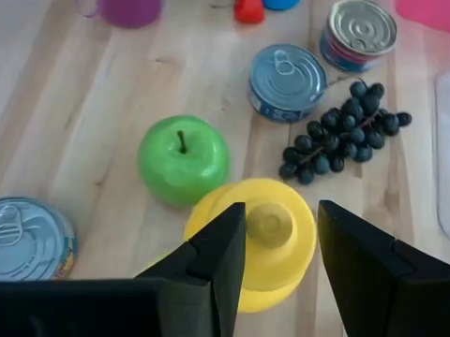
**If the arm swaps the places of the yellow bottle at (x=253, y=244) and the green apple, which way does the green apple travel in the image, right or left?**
right

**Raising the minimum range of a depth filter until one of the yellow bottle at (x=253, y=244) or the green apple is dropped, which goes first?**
the yellow bottle

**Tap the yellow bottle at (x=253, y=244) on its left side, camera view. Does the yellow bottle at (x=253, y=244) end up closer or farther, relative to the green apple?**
farther

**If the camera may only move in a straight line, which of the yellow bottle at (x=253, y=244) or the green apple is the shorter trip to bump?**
the yellow bottle

